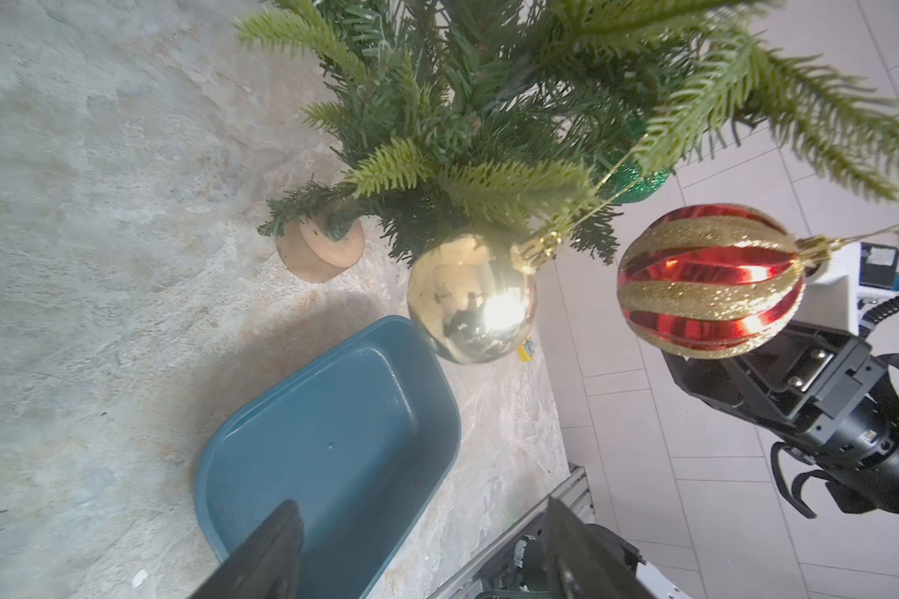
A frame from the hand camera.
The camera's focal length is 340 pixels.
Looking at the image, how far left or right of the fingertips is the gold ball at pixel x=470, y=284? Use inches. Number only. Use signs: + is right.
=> 0.7
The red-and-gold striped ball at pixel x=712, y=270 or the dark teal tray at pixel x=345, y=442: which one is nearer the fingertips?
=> red-and-gold striped ball
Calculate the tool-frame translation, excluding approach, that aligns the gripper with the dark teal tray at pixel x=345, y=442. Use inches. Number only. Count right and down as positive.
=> [-3.1, 6.7]
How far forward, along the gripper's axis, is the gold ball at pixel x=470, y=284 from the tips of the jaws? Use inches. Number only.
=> 2.4
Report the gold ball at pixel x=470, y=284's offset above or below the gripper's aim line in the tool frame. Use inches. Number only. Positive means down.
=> -1.5
